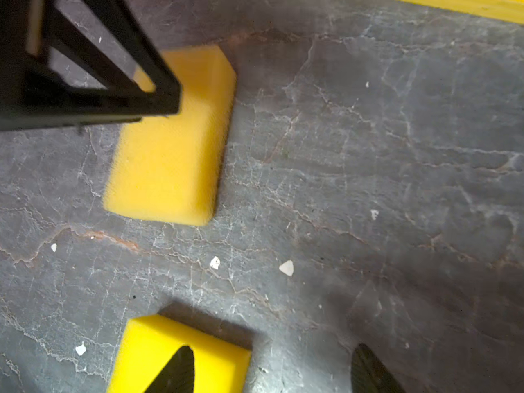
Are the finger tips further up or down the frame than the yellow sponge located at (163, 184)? The finger tips are further down in the frame.
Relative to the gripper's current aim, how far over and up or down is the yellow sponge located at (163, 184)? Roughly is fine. Translate 0.06 m left and 0.02 m up.
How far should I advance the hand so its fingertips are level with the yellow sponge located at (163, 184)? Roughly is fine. Around 0.10 m forward.
